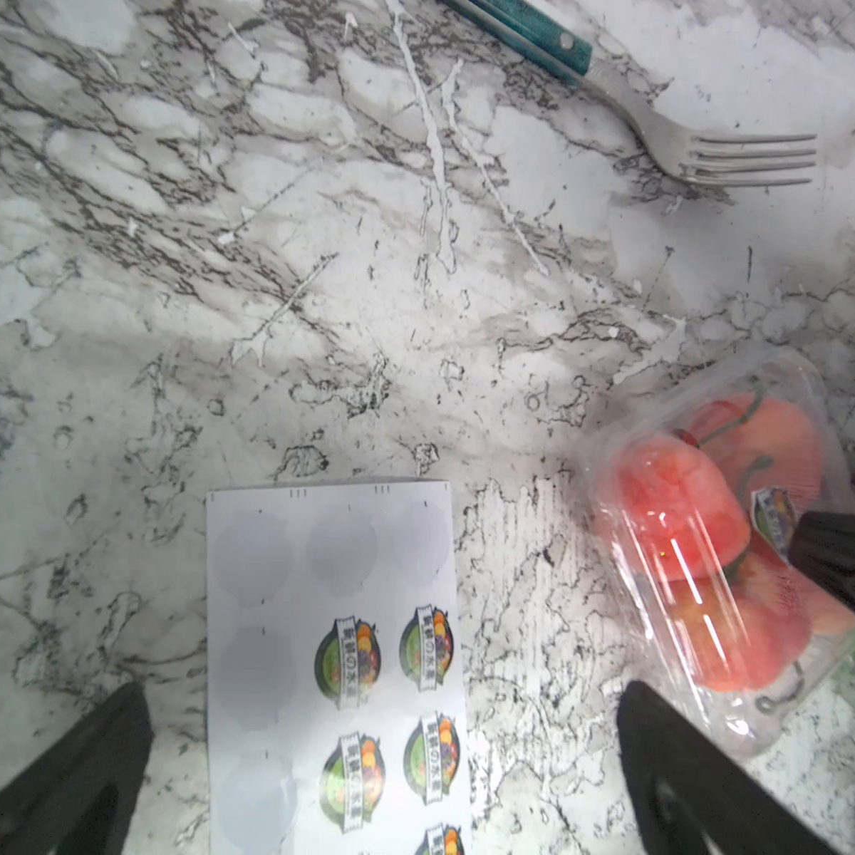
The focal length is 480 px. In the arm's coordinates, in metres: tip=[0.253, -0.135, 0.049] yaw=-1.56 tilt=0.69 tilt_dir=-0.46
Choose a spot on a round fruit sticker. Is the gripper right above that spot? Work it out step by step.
Round fruit sticker: at (350, 654)
Where the gripper would land: (323, 649)
Offset right in the picture ≈ 0.008 m
Offset up in the picture ≈ -0.002 m
Picture right, in the arm's axes = (cos(yaw), sin(yaw)) = (cos(-1.56), sin(-1.56)) = (0.011, -1.000)
Picture up, in the arm's axes = (-sin(yaw), cos(yaw)) = (1.000, 0.011)
Move = offset right · picture right + offset up · picture up = 0.008 · (0.011, -1.000) + (-0.002) · (1.000, 0.011) = (-0.002, -0.008) m
Target = tip + move = (0.253, -0.135) + (-0.002, -0.008) = (0.251, -0.143) m
Length of the move = √((-0.002)² + (-0.008)²) = 0.008 m
Lined up (within 0.02 m)? 0.008 < 0.02, so yes
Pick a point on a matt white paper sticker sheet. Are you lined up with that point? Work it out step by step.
Matt white paper sticker sheet: at (336, 702)
Where the gripper would land: (323, 649)
Offset right in the picture ≈ 0.004 m
Offset up in the picture ≈ -0.013 m
Picture right, in the arm's axes = (cos(yaw), sin(yaw)) = (cos(-1.56), sin(-1.56)) = (0.011, -1.000)
Picture up, in the arm's axes = (-sin(yaw), cos(yaw)) = (1.000, 0.011)
Move = offset right · picture right + offset up · picture up = 0.004 · (0.011, -1.000) + (-0.013) · (1.000, 0.011) = (-0.013, -0.004) m
Target = tip + move = (0.253, -0.135) + (-0.013, -0.004) = (0.240, -0.139) m
Length of the move = √((-0.013)² + (-0.004)²) = 0.014 m
Lined up (within 0.02 m)? 0.014 < 0.02, so yes
